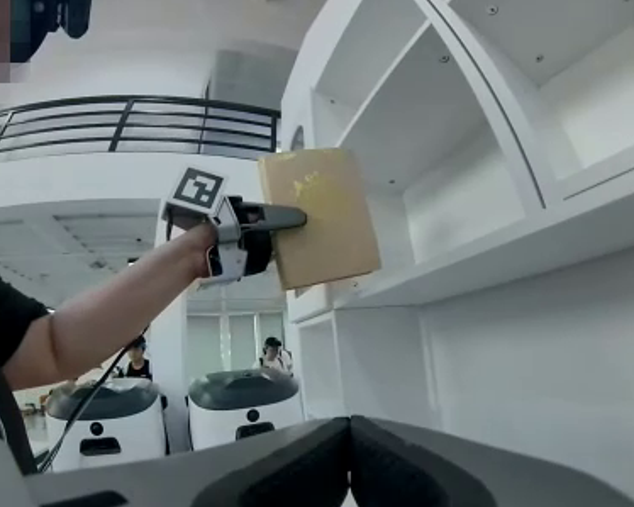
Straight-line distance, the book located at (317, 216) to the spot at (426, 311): 0.353 m.
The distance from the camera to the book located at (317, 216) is 0.409 m.
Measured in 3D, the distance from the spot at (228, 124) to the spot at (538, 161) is 3.024 m.
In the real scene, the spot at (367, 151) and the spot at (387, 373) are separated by 0.473 m, point to point.
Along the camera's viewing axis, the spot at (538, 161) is 0.158 m out.
